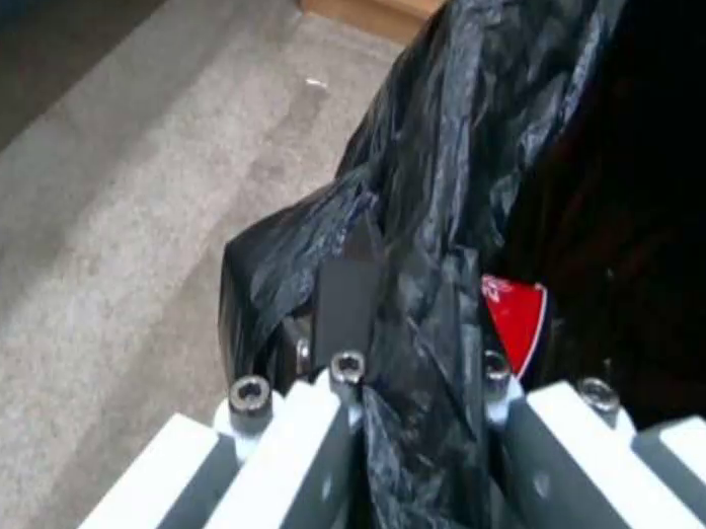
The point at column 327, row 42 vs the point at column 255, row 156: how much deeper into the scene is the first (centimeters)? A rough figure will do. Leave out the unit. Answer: 21
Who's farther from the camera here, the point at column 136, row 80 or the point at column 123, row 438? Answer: point at column 136, row 80
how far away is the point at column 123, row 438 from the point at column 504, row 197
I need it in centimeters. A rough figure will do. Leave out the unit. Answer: 46
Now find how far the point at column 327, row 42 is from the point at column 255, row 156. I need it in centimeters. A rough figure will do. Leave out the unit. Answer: 31
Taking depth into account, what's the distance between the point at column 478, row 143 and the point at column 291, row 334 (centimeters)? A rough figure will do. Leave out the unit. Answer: 6
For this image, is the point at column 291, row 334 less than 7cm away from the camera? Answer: no
